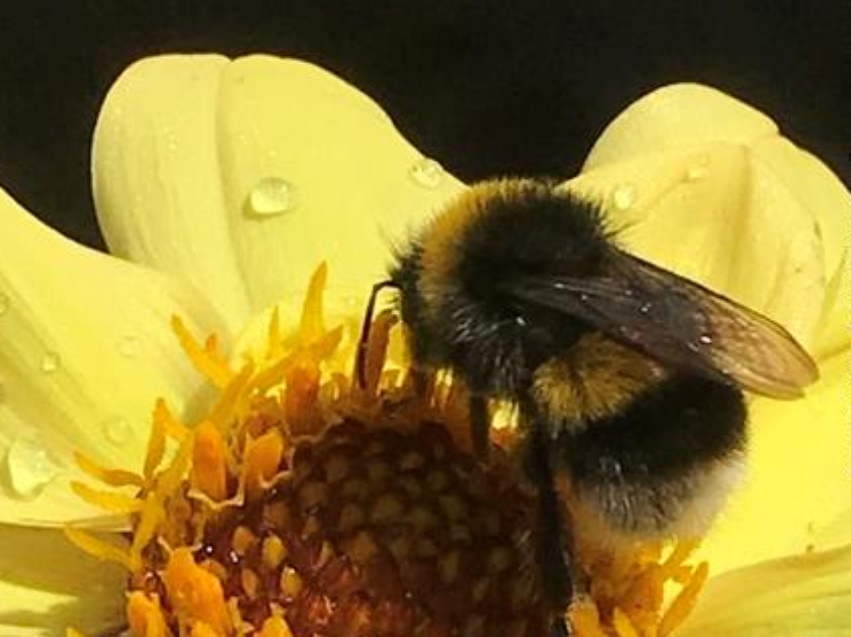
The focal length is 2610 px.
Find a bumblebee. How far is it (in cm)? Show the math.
Location: (589, 369)
Edges: (452, 204), (710, 519)
Apparent size = √((710 - 452)² + (519 - 204)²) = 407 px
Real size ≈ 1.7 cm
Distance = focal length · real size / apparent size = 2610 · 1.7 / 407 = 10.9 cm
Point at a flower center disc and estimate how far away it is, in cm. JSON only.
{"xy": [368, 601], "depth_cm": 11.0}
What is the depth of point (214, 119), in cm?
12.0
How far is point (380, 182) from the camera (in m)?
0.121
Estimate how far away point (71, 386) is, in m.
0.114
